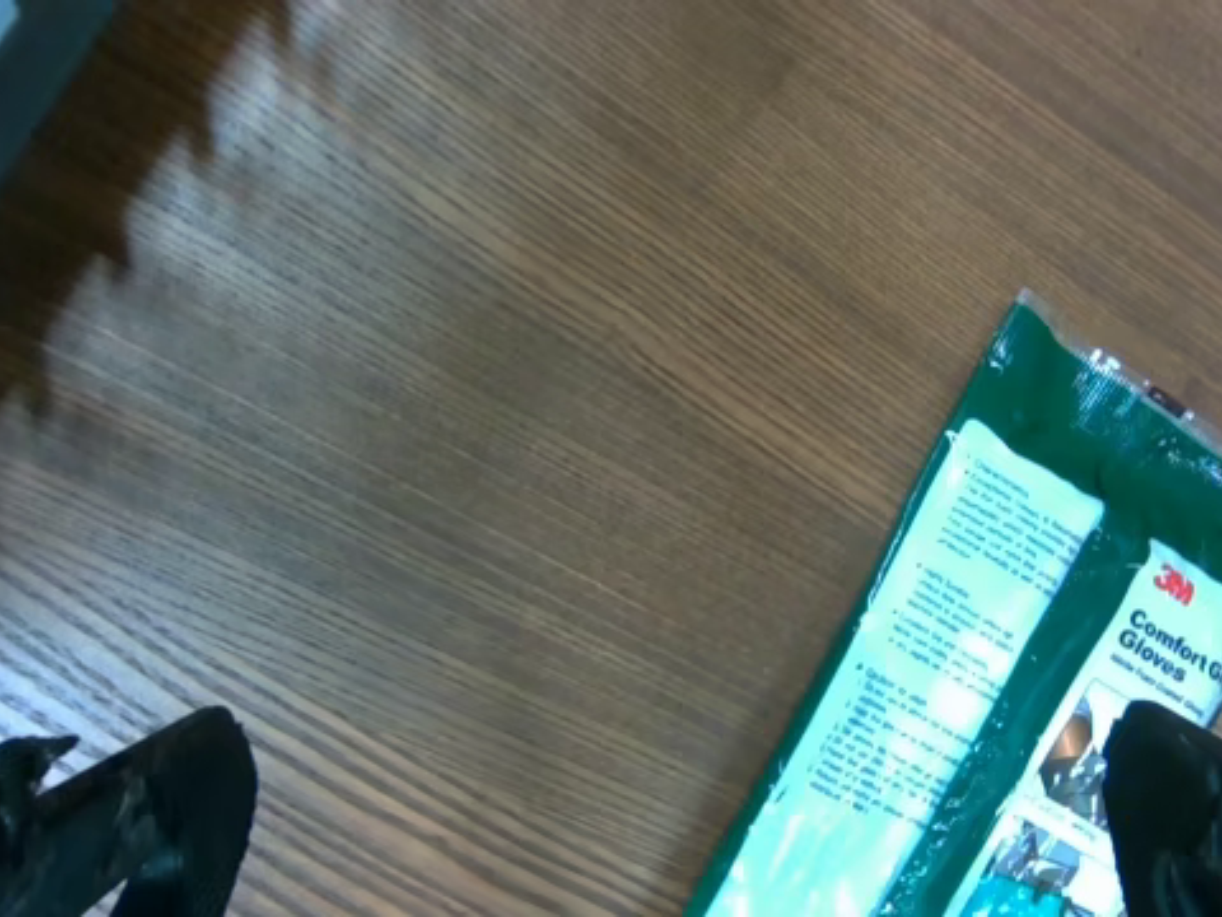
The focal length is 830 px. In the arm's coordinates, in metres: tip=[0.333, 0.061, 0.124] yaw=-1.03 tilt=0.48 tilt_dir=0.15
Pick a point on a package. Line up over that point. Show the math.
Package: at (1085, 569)
Where the gripper would land: (584, 575)
Error right in the picture ≈ 0.149 m
Error up in the picture ≈ 0.000 m
Picture right, in the arm's axes = (cos(yaw), sin(yaw)) = (cos(-1.03), sin(-1.03)) = (0.515, -0.857)
Picture up, in the arm's axes = (-sin(yaw), cos(yaw)) = (0.857, 0.515)
Move = error right × picture right + error up × picture up = 0.149 × (0.515, -0.857) + 0.000 × (0.857, 0.515) = (0.077, -0.128) m
New position = tip + move = (0.333, 0.061) + (0.077, -0.128) = (0.410, -0.067) m
Length of the move = √(0.077² + (-0.128)²) = 0.149 m
Already lined up (within 0.02 m)? 0.149 ≥ 0.02, so no
